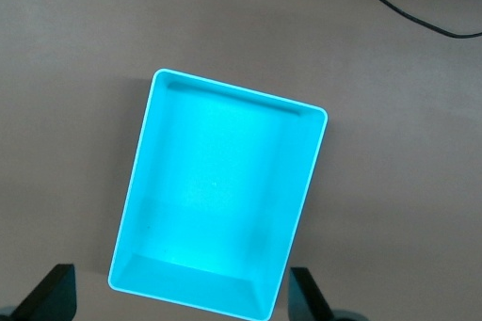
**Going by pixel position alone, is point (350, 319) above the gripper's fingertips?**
no

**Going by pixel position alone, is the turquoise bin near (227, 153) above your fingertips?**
yes

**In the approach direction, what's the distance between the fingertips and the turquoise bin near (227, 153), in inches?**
17.1

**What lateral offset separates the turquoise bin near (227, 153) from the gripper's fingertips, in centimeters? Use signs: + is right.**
4.4

